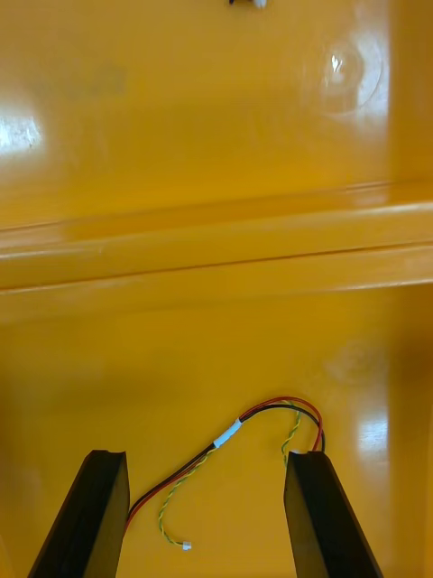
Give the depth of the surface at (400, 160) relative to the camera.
It's roughly 18.0 cm from the lens.

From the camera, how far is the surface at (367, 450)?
Somewhere near 22.7 cm.

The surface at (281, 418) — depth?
Estimated at 22.3 cm.

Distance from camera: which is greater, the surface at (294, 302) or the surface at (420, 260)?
Farther: the surface at (294, 302)

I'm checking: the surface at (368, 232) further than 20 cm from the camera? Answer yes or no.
no

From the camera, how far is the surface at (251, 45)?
Close to 16.8 cm.

